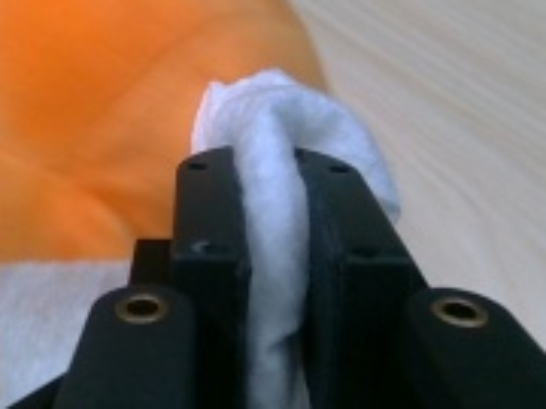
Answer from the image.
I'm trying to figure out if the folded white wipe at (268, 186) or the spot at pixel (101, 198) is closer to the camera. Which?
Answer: the folded white wipe at (268, 186)
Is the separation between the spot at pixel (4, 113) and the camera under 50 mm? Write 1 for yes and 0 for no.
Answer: 0
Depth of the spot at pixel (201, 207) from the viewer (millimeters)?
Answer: about 84 mm
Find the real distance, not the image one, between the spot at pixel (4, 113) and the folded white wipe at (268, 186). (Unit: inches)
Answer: about 2.8 in
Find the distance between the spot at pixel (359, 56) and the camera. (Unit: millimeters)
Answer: about 256 mm
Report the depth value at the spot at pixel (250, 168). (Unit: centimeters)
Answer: about 9.5 cm
